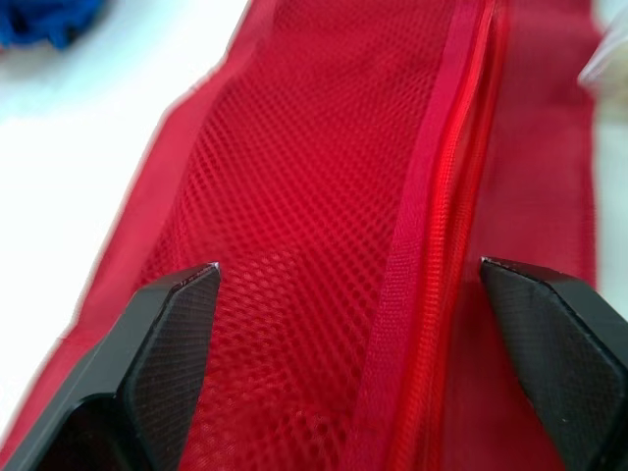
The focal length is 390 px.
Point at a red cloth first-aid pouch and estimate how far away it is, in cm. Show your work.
Pixel: (371, 146)
Edges: (114, 233), (594, 235)
Apparent span = √((594 - 114)² + (235 - 233)²) = 480 px
True span ≈ 16.5 cm
Depth = focal length · true span / apparent span = 390 · 16.5 / 480 = 13.4 cm
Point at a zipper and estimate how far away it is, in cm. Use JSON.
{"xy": [439, 291], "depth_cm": 9.2}
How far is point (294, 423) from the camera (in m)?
0.090
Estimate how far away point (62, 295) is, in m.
0.162
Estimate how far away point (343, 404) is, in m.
0.088
